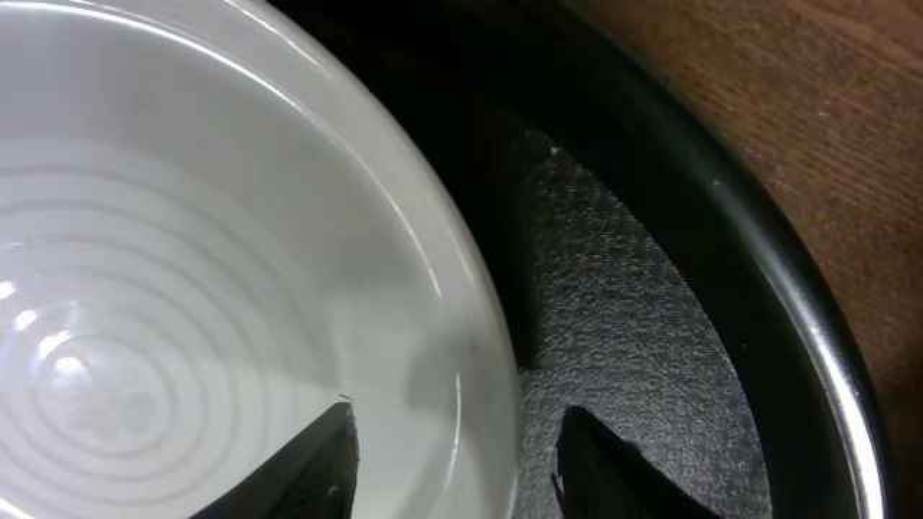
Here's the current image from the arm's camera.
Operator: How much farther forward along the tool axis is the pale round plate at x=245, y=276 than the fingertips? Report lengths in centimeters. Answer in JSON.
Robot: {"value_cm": 2.2}
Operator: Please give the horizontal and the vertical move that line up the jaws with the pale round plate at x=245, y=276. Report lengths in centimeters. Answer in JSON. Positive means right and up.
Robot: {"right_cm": -4.7, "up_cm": 2.4}
